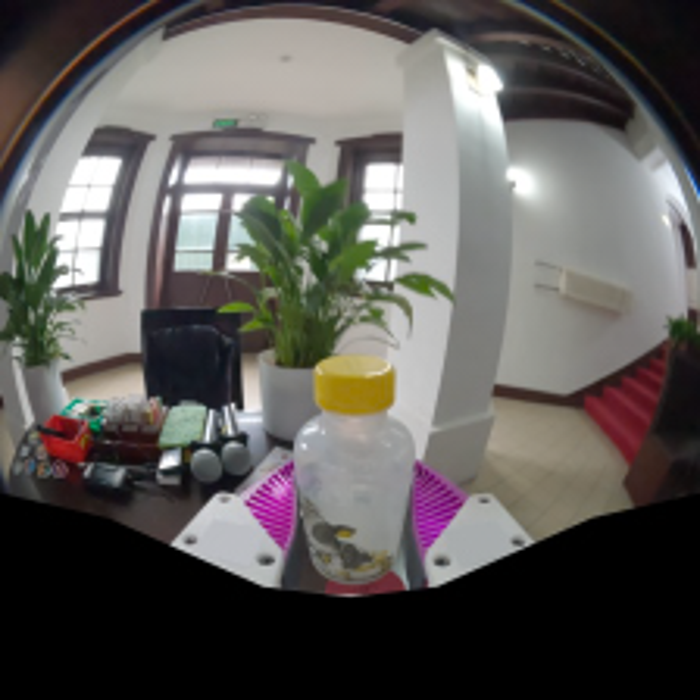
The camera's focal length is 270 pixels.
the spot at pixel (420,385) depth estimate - 123 cm
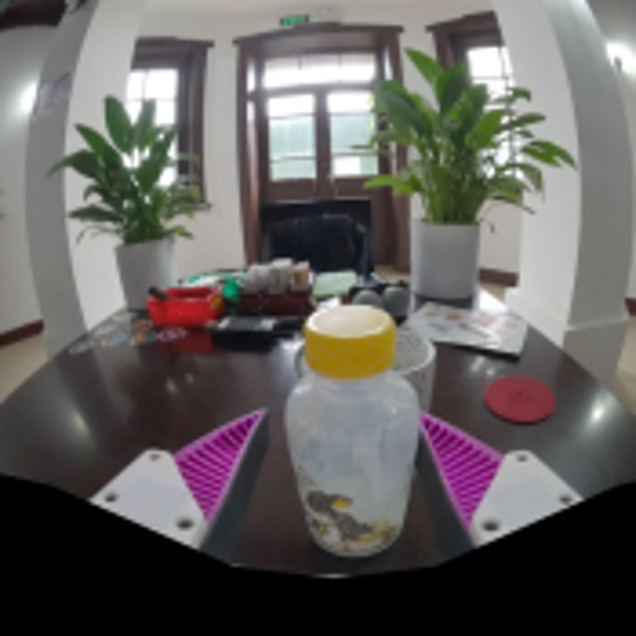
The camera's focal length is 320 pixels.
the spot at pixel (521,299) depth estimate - 129 cm
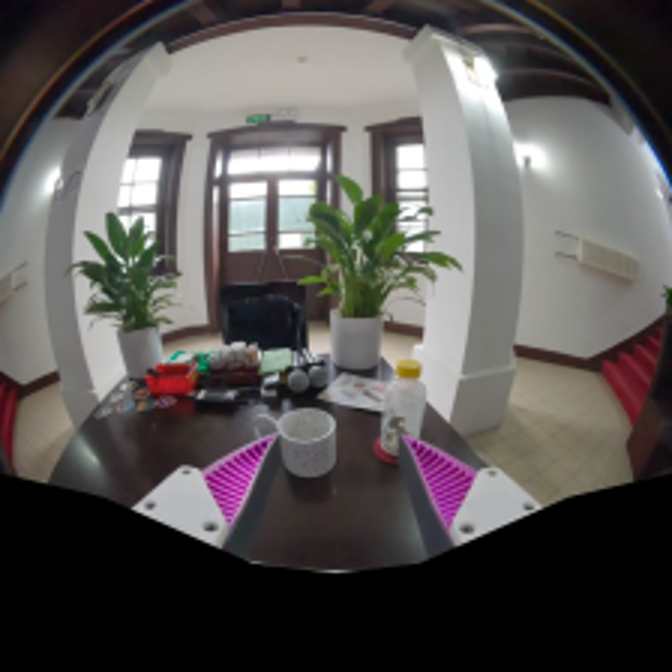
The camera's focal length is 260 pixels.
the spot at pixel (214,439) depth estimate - 45 cm
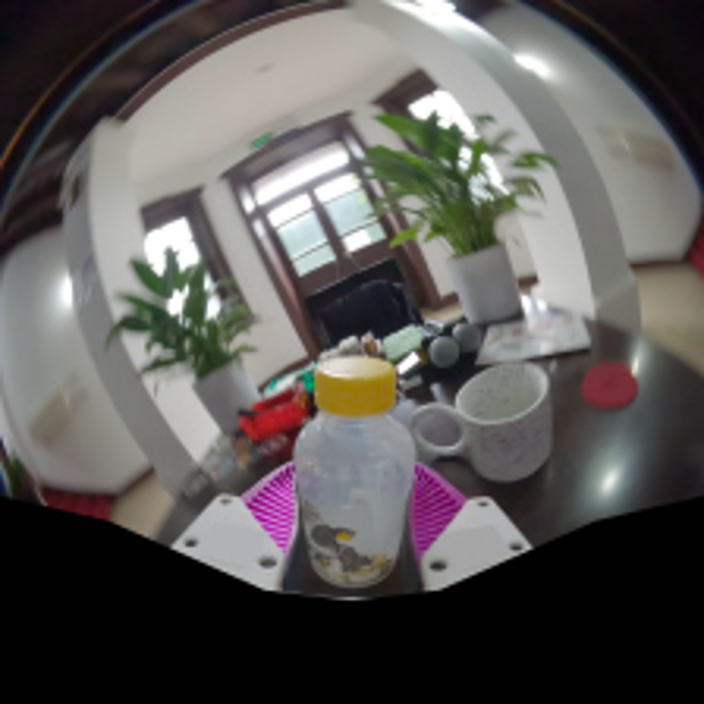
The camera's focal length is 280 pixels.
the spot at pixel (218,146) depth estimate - 253 cm
